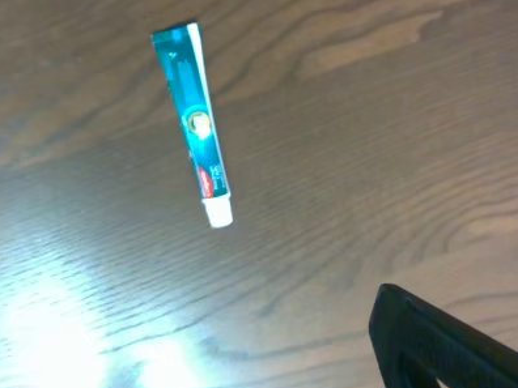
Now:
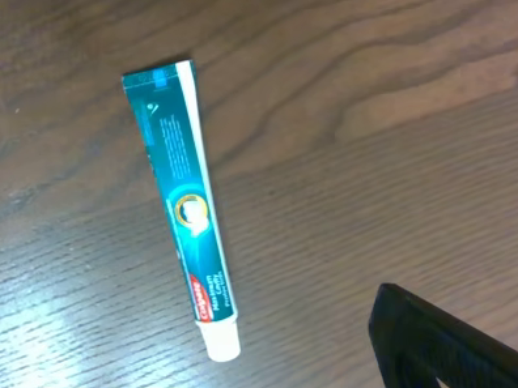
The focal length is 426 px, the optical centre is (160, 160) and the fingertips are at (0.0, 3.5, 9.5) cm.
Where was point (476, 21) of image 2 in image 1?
out of view
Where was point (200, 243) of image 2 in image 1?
[205, 144]
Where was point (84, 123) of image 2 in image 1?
[125, 66]
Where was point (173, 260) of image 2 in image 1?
[185, 161]
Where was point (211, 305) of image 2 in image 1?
[212, 185]
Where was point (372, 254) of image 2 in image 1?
[321, 159]
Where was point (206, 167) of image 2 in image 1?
[208, 95]
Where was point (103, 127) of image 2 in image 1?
[139, 70]
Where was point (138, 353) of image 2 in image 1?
[161, 228]
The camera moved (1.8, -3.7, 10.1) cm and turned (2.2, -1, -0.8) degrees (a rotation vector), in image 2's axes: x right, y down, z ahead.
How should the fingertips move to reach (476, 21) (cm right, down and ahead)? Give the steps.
Match in image 1: out of view, so can't triangulate
Estimated depth ~ 21.4 cm
Right of the camera ~ 16.1 cm
Down from the camera ~ -7.1 cm
From the fingertips = (right, down, depth) - fingertips = (16.1, -7.1, 21.4) - (0.0, 3.5, 9.5) = (16.1, -10.6, 11.9) cm
Would closing now pinch that exact spot? no
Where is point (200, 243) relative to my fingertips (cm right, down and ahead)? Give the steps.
Match in image 1: (205, 144)
Lens distortion: small
With the camera's turn undone = (205, 144) rotated by (-2.2, 1, 0.8) degrees = (213, 161)
Disparity in y = 161 - 243 = -82 px
Pixels from centre = 161 - 160 = 1 px
Depth = (focal length * move down - pixels from centre * move ahead) / disparity = (426 * (-3.7) - 1 * 10.1) / (-82) = (-1576.2 - 10.1) / (-82) = -1586.3 / (-82) = 19.3 cm
Right of the camera = (x - centre x) * depth / focal length = (200 - 160) * 19.3 / 426 = 1.8 cm
Down from the camera = (y - centre y) * depth / focal length = (243 - 160) * 19.3 / 426 = 3.8 cm
From the fingertips = (right, down, depth) - fingertips = (1.8, 3.8, 19.3) - (0.0, 3.5, 9.5) = (1.8, 0.3, 9.8) cm
Would closing now pinch that exact spot? no
